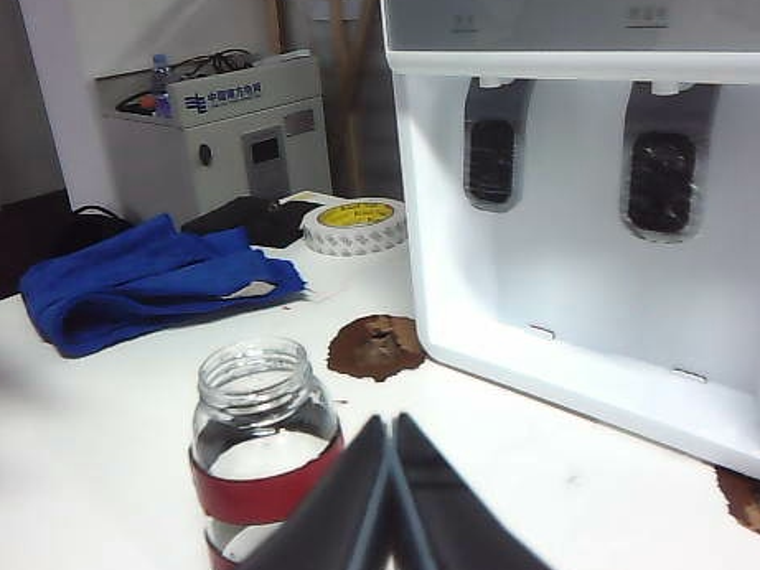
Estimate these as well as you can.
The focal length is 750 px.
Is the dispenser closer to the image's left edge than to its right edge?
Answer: No
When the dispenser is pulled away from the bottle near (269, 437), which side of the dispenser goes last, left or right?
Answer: Left
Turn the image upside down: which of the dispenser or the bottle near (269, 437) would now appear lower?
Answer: The dispenser
